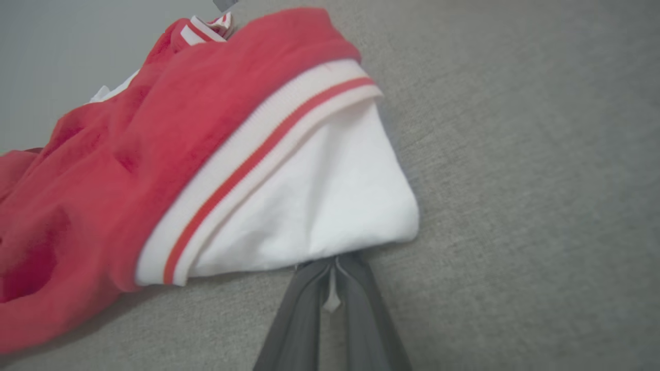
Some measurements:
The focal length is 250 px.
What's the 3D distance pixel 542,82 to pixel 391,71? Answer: About 51 mm apart.
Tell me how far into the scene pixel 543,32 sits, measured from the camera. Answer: Depth: 82 mm.
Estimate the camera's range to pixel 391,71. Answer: About 103 mm.
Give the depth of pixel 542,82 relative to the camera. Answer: 76 mm.
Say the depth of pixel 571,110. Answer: Somewhere near 69 mm.
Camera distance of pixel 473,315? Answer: Looks like 62 mm.
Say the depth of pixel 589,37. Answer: Its depth is about 75 mm.
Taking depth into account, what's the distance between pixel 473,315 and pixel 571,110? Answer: Estimated: 63 mm.
